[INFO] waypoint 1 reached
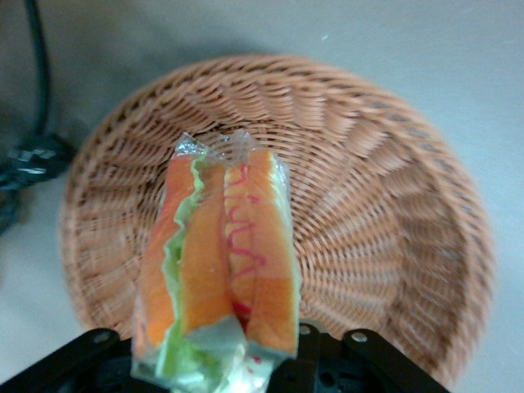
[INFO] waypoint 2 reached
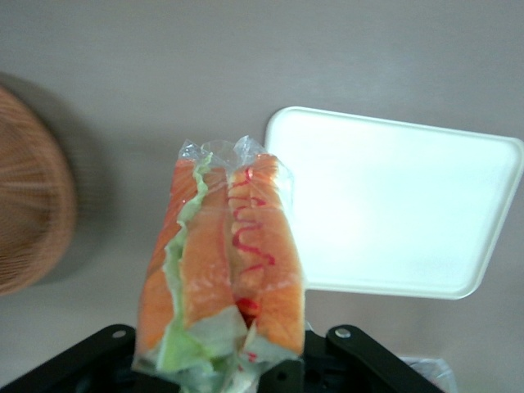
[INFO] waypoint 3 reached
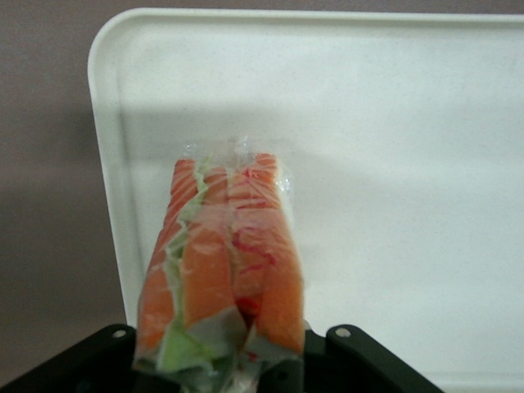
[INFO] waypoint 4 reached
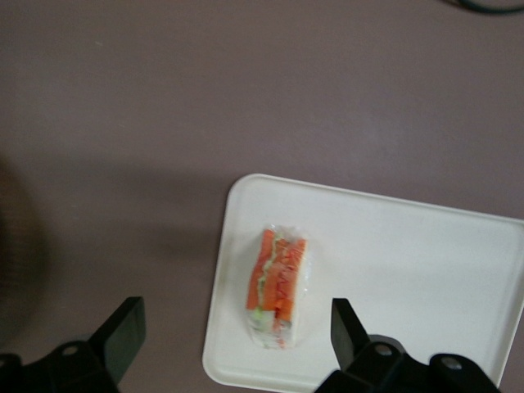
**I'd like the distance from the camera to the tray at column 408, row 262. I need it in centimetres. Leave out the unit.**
38.2

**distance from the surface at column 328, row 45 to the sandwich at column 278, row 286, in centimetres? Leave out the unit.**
27.0

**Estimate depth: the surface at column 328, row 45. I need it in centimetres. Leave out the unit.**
34.7

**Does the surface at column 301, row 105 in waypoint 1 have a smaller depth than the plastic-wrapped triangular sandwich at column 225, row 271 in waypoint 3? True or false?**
false

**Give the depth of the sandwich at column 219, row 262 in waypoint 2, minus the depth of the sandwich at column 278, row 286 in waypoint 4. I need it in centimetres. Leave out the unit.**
-25.8

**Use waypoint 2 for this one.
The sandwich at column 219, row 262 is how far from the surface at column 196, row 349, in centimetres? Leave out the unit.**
2.2

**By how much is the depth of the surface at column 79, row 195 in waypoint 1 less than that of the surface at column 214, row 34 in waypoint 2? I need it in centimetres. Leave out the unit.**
16.8

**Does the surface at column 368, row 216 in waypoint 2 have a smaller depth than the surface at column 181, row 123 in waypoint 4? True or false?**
false

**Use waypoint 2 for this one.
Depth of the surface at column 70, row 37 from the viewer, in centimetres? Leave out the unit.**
37.6

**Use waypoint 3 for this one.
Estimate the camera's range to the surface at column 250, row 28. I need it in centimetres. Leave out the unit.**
16.8

